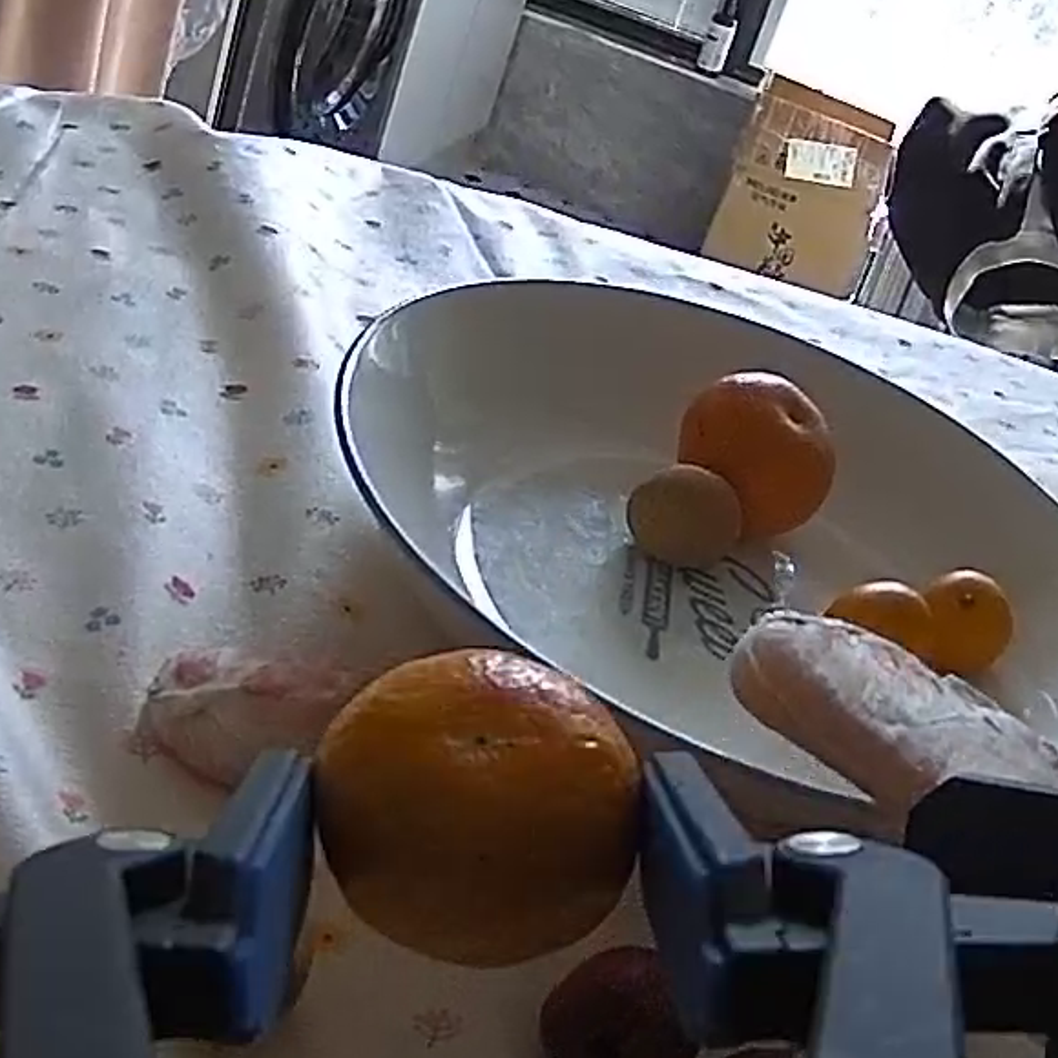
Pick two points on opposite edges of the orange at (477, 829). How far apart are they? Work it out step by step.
Real size ≈ 3.3 cm
Edge pixels: (477, 650), (477, 965)
Size in the image = 965 − 650 = 315 px
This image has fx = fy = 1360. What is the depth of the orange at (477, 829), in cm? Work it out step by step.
Depth = focal length × real size / size in the image = 1360 × 3.3 / 315 = 14.2 cm
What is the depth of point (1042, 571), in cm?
34.1
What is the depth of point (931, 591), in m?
0.324
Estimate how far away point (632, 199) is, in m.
2.868
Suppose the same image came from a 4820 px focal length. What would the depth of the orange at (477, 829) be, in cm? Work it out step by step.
Depth = focal length × real size / size in the image = 4820 × 3.3 / 315 = 50.5 cm
